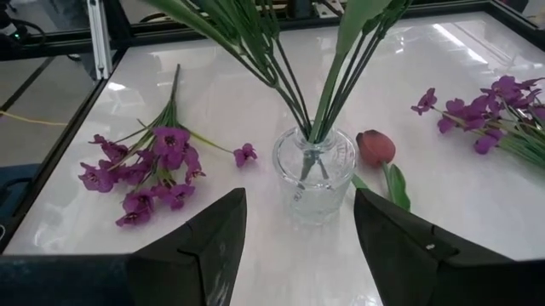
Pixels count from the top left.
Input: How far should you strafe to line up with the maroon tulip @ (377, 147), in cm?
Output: 9.8 cm right
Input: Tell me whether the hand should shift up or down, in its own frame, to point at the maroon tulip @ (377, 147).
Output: Down
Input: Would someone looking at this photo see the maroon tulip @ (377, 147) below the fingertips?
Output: No
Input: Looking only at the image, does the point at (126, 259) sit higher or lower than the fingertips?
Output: Lower
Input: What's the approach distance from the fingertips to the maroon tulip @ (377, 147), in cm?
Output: Approx. 18.5 cm
